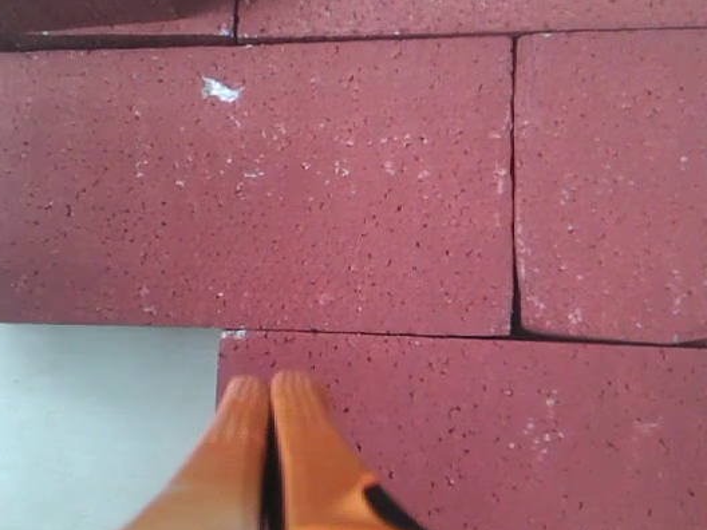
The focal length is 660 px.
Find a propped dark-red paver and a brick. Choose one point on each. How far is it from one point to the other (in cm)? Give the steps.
Propped dark-red paver: at (553, 458), depth ~ 24.0 cm
Brick: at (609, 103), depth ~ 25.0 cm
Difference across the image ~ 13.3 cm
Depth difference = 25.0 - 24.0 = 1.0 cm
Distance = sqrt(difference across the image**2 + depth difference**2) = sqrt(13.3**2 + 1.0**2) = 13.3 cm
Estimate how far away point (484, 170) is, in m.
0.256
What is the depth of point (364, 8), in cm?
26.8
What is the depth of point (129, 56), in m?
0.283
